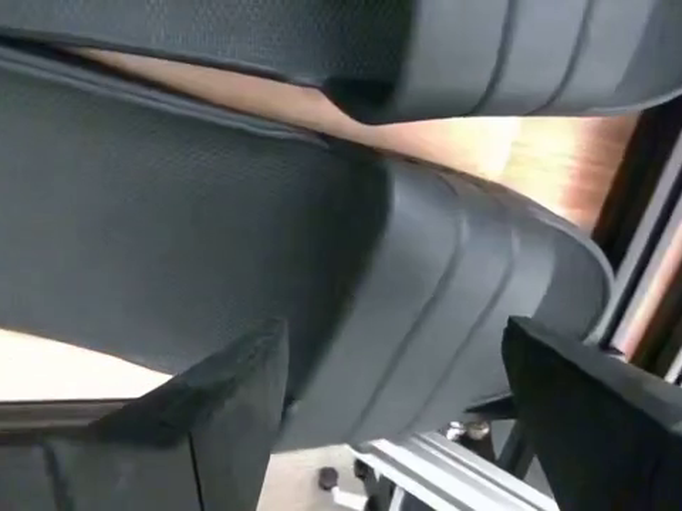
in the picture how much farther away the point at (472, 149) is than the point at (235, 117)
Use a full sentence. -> Taking the point at (235, 117) as the reference, the point at (472, 149) is farther away by 25 mm.
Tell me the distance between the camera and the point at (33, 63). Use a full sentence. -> From the lens, the point at (33, 63) is about 123 mm away.
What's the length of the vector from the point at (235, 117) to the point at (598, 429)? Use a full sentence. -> Taking depth into account, the point at (235, 117) and the point at (598, 429) are 120 mm apart.
